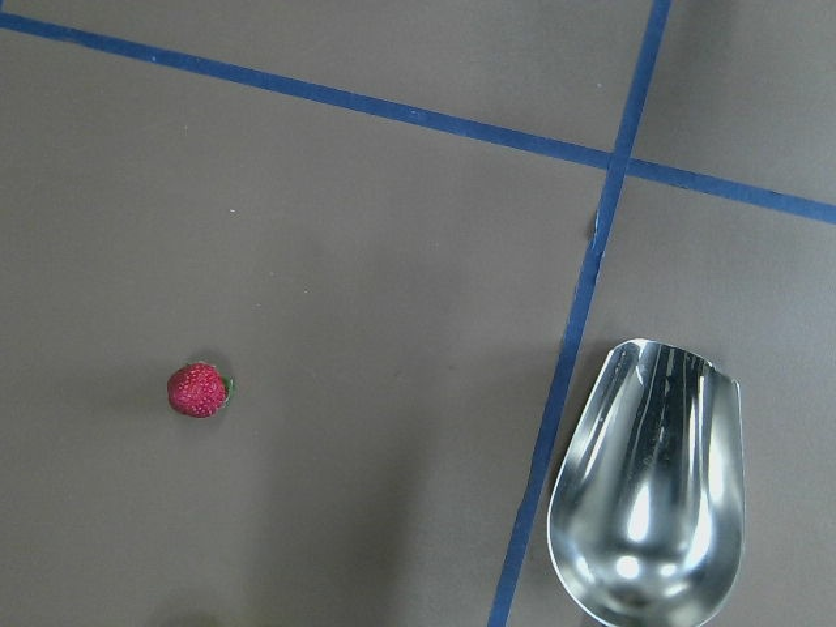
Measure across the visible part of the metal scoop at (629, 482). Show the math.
True size ≈ 10.1 cm
Edges: (554, 482), (745, 482)
Size in pixels = 745 - 554 = 191 px
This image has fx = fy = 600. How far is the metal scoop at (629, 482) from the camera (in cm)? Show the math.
Depth = focal length * true size / size in pixels = 600 * 10.1 / 191 = 31.7 cm
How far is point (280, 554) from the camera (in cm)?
35.7
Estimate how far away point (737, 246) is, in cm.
34.2
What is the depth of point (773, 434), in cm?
33.8
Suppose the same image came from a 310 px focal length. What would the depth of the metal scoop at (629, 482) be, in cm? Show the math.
Depth = focal length * true size / size in pixels = 310 * 10.1 / 191 = 16.4 cm
